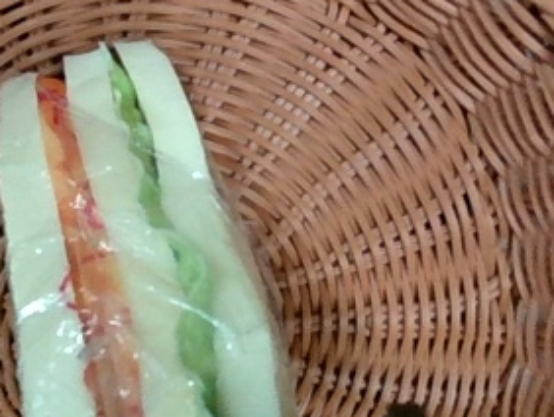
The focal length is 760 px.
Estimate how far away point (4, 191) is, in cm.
16.9
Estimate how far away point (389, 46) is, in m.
0.22
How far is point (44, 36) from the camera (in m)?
0.22
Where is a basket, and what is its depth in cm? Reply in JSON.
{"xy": [496, 85], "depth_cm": 20.9}
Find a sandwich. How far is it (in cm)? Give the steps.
Position in the image: (144, 380)
Edge pixels: (19, 359), (275, 333)
Apparent span = sqrt((275 - 19)^2 + (359 - 333)^2) = 257 px
Physical span ≈ 5.0 cm
Depth = focal length * physical span / apparent span = 760 * 5.0 / 257 = 14.8 cm
